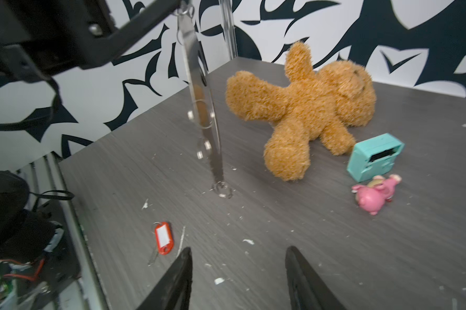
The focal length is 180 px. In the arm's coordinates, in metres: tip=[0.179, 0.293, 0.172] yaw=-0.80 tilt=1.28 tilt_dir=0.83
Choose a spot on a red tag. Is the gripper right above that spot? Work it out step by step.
Red tag: pixel (163, 230)
Where the gripper would land: (265, 306)
Gap right in the picture ≈ -0.153 m
Gap up in the picture ≈ 0.093 m
Picture right, in the arm's axes = (cos(yaw), sin(yaw)) = (cos(-0.80), sin(-0.80)) = (0.697, -0.717)
Picture up, in the arm's axes = (-sin(yaw), cos(yaw)) = (0.717, 0.697)
Move = gap right × picture right + gap up × picture up = -0.153 × (0.697, -0.717) + 0.093 × (0.717, 0.697) = (-0.040, 0.175) m
Goal = tip + move = (0.179, 0.293) + (-0.040, 0.175) = (0.139, 0.468) m
Distance to move = √((-0.040)² + 0.175²) = 0.180 m
Lined up (within 0.02 m)? 0.180 ≥ 0.02, so no
